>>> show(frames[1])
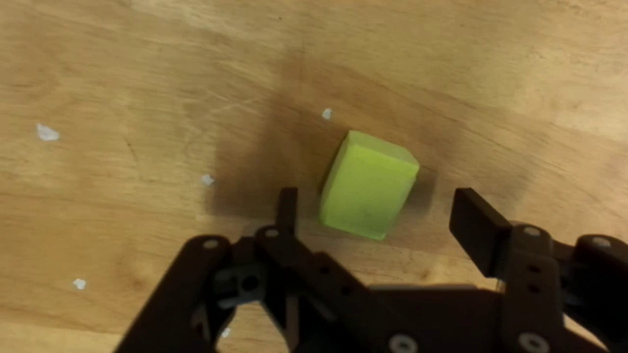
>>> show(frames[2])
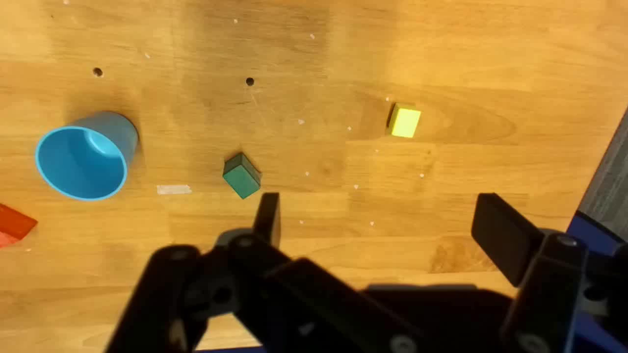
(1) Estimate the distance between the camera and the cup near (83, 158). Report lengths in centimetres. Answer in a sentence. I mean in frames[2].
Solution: Along the camera's viewing axis, the cup near (83, 158) is 38.7 cm out.
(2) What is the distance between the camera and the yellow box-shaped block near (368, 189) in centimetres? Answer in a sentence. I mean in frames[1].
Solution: The yellow box-shaped block near (368, 189) sits 14.6 cm from the camera.
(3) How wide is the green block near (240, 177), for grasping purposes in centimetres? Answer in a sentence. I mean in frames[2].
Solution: In reality, the green block near (240, 177) is 5.2 cm wide.
